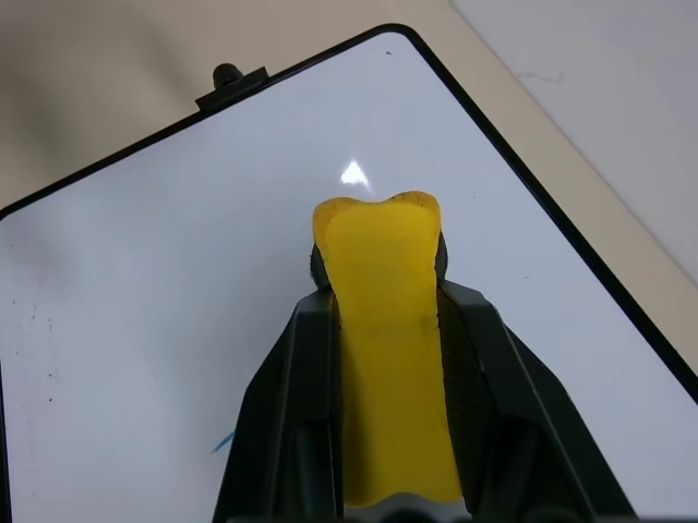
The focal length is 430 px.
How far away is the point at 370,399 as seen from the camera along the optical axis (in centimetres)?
8.6

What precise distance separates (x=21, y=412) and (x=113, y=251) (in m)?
0.062

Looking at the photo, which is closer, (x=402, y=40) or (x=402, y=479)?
(x=402, y=479)

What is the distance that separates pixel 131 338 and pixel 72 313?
27mm

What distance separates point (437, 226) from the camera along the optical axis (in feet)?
0.324

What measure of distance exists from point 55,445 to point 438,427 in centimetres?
12.9

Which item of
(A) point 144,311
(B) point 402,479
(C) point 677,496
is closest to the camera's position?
(B) point 402,479

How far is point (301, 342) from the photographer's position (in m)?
0.074

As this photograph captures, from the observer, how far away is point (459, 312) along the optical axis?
0.080 meters

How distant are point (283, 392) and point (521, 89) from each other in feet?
0.636

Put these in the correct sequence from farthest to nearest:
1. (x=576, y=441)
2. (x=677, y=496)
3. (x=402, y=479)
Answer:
(x=677, y=496) > (x=402, y=479) > (x=576, y=441)

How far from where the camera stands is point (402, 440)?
0.274ft

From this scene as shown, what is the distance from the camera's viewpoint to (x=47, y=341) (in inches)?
6.03

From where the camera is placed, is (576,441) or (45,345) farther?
(45,345)

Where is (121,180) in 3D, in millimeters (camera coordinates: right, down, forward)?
(-89, -33, 172)

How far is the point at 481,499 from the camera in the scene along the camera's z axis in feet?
0.232

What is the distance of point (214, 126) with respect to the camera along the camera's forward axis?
0.173 metres

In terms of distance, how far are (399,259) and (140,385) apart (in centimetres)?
10.2

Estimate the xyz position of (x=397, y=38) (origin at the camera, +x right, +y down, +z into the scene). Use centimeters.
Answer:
(2.1, -8.9, 17.0)

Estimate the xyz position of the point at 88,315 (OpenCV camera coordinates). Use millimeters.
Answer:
(-92, 20, 155)

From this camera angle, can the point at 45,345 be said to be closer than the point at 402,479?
No

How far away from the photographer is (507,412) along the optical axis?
0.062m

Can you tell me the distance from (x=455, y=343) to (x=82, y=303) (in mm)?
139
